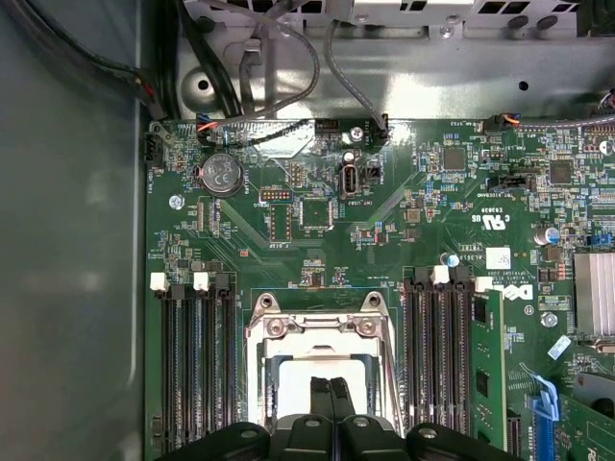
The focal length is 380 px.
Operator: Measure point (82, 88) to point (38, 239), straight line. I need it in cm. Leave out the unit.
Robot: 6.3
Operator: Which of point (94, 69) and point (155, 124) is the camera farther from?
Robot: point (155, 124)
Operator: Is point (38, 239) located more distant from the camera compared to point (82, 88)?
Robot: nope
